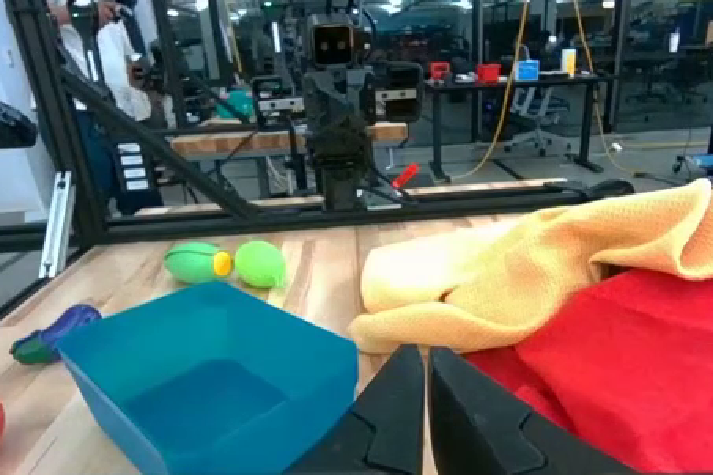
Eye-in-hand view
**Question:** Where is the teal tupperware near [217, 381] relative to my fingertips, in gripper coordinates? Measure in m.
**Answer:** Move 0.142 meters to the left, 0.159 meters down and 0.253 meters forward.

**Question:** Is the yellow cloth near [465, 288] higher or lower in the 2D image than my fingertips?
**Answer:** The yellow cloth near [465, 288] is higher in the 2D image.

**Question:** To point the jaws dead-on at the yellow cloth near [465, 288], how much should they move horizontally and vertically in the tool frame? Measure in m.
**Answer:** Aligning the claw with the yellow cloth near [465, 288] in gripper coordinates takes 0.053 meters to the right and 0.095 meters down.

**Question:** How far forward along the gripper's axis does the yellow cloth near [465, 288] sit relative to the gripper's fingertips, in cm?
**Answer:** 28.9 centimeters.

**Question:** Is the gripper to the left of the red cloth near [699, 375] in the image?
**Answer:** yes

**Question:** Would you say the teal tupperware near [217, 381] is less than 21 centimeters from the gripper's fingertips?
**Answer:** no

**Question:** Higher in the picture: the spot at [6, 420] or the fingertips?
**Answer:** The fingertips are higher in the picture.

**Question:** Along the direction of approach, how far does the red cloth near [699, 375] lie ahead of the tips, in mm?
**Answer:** About 114 millimeters along the axis.

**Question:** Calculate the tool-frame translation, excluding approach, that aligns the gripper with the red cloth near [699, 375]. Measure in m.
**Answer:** The alignment correction needed for the red cloth near [699, 375] in the tool frame is 0.138 meters to the right and 0.071 meters down.

